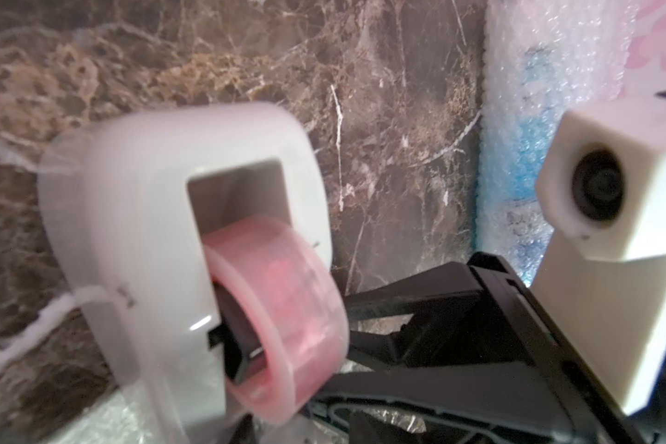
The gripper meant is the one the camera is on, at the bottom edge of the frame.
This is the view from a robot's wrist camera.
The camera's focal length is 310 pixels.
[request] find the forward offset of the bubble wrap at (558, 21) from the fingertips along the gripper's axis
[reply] 8.0 in forward.
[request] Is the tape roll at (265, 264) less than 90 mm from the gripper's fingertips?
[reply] yes
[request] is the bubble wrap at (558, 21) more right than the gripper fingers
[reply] yes
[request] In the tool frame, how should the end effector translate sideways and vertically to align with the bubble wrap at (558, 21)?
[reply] 7.1 in right, then 5.0 in up.
